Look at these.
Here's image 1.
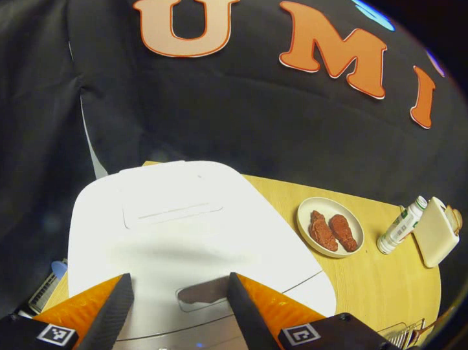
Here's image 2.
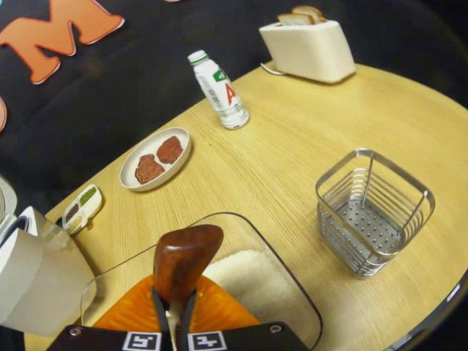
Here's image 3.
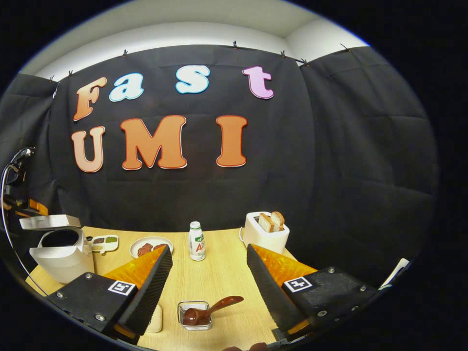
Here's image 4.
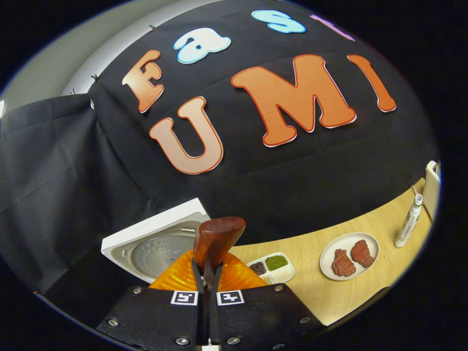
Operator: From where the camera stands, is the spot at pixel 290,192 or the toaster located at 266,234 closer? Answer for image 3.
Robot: The toaster located at 266,234
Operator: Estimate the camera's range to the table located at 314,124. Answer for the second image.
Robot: Roughly 38.9 cm
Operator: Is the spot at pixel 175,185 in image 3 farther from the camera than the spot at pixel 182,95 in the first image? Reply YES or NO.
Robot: YES
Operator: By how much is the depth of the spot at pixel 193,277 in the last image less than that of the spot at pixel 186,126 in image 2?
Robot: 50.8 cm
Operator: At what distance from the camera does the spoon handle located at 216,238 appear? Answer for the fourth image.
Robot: Roughly 9.0 cm
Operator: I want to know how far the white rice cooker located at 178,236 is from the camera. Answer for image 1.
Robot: Roughly 17.9 cm
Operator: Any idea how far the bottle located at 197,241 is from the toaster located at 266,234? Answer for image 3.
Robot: Roughly 24.2 cm
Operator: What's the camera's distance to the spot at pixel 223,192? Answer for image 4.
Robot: Roughly 67.4 cm
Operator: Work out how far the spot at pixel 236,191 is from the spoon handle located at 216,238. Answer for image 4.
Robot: Roughly 56.3 cm
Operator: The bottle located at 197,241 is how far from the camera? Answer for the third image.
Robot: Roughly 50.3 cm
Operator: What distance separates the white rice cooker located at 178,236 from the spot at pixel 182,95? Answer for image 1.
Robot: Roughly 54.5 cm
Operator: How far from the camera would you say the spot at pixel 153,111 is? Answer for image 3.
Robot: Roughly 69.5 cm
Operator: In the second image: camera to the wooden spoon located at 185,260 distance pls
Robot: Roughly 9.1 cm
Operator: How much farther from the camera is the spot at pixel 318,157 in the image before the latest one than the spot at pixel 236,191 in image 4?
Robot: 28.0 cm
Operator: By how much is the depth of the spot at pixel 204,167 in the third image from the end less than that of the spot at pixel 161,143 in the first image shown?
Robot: 25.8 cm
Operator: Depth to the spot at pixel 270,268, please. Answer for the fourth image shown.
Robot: Roughly 43.2 cm
